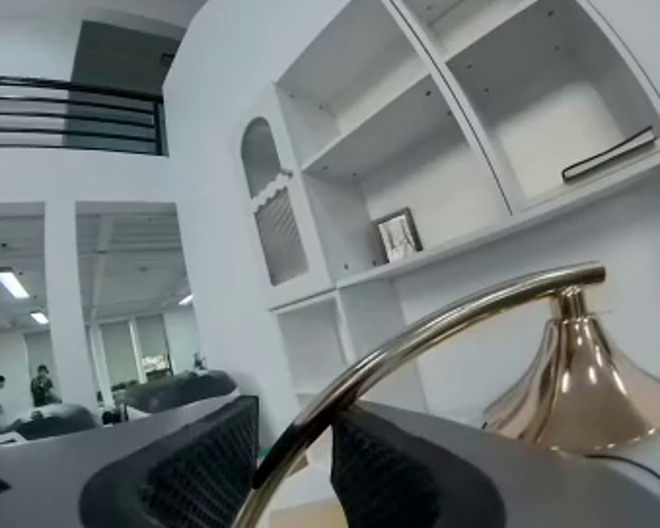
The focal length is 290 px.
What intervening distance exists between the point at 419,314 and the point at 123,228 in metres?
2.942

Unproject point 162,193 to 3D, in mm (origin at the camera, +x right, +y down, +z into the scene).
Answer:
(-1408, -593, 2206)

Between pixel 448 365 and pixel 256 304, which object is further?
pixel 256 304

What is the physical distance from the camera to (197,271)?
77.86 inches

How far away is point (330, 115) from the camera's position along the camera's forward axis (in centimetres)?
94.0

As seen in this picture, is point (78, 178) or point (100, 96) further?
point (100, 96)

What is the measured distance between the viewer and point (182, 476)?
64mm

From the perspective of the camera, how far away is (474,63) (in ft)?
1.568

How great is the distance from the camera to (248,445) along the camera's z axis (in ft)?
0.321

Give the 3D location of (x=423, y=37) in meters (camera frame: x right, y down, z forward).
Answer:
(0.192, -0.440, 0.482)

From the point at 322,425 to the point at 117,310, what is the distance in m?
5.123

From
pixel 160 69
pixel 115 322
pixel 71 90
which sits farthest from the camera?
pixel 115 322

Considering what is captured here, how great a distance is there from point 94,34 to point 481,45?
461.5 cm

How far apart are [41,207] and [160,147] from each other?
1257mm

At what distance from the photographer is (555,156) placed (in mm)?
544

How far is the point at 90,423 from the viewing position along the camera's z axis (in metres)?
0.853

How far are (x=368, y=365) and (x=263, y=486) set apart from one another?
61mm

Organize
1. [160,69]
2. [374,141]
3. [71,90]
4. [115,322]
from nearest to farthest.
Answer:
[374,141] < [71,90] < [160,69] < [115,322]

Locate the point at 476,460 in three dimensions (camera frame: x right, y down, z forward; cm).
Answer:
(3.9, 5.1, 6.6)

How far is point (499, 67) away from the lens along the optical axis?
50.0cm

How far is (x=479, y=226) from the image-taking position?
2.249 feet

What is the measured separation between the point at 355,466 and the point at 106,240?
3.482 meters

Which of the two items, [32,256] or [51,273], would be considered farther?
[32,256]
